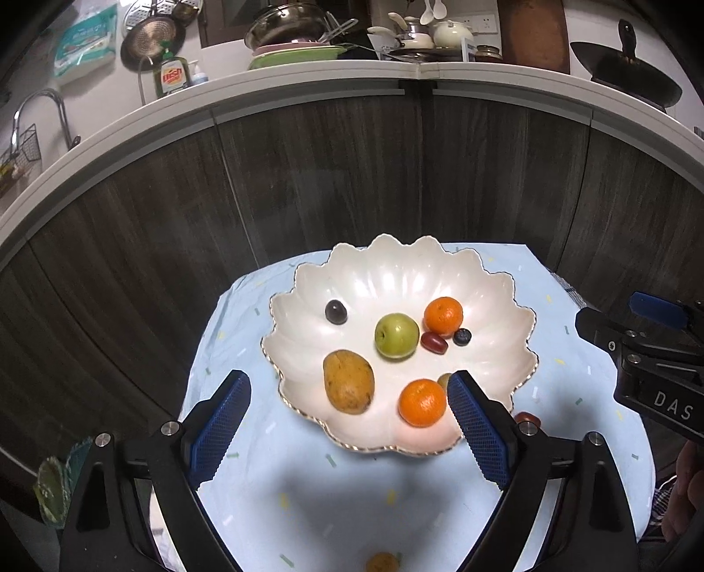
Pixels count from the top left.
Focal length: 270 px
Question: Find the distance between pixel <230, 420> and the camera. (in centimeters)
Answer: I'd estimate 8.6 centimeters.

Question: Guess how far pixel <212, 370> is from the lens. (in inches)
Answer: Roughly 11.7 inches.

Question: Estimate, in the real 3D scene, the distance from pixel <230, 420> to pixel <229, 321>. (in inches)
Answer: It's about 12.0 inches.

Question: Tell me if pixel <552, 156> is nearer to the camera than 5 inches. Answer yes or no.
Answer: no

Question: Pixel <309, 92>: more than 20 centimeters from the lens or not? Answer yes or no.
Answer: yes

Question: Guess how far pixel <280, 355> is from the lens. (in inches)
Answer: I'd say 10.0 inches.

